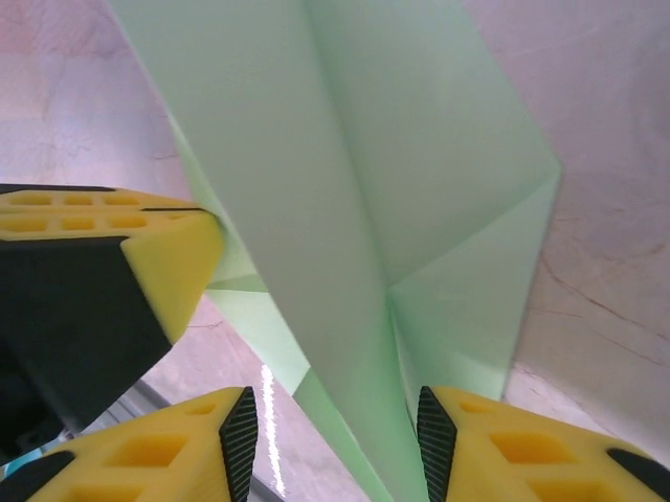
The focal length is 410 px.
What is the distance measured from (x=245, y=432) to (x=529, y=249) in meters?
0.07

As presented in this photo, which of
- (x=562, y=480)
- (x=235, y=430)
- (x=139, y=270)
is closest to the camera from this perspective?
(x=562, y=480)

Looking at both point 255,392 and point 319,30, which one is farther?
point 255,392

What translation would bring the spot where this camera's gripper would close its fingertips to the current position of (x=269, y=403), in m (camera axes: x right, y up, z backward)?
(-0.028, -0.032, -0.090)

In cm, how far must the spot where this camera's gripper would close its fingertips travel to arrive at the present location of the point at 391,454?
4.3

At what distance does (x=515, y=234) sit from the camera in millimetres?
93

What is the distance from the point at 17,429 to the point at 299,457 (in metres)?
0.11

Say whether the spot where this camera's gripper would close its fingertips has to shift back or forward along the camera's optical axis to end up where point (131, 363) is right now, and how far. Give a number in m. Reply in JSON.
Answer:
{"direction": "forward", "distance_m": 0.020}

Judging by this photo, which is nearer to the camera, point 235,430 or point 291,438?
point 235,430

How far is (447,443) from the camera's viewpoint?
0.07 meters

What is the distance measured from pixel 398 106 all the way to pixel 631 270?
62mm

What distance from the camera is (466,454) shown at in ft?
0.20

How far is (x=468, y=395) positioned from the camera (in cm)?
8.2

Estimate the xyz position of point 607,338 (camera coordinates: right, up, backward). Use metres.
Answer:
(0.059, -0.018, -0.087)

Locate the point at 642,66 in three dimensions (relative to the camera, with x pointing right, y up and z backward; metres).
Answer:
(0.054, 0.032, -0.070)

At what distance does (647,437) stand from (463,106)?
0.270 ft

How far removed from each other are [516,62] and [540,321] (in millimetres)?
57

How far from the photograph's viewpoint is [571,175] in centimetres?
8.2

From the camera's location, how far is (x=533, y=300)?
3.73 inches

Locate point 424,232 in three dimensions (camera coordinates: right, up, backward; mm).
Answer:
(25, 5, -107)

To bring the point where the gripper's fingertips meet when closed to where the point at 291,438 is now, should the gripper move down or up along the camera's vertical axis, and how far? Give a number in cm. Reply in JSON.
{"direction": "down", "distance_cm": 4.7}

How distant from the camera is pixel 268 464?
20.1 cm

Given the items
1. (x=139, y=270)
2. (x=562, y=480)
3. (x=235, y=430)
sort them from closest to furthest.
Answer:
(x=562, y=480) → (x=235, y=430) → (x=139, y=270)

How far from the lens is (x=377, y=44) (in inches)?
3.94

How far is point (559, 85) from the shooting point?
0.08 meters

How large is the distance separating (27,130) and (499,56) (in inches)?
12.32

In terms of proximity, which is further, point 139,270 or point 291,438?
point 291,438
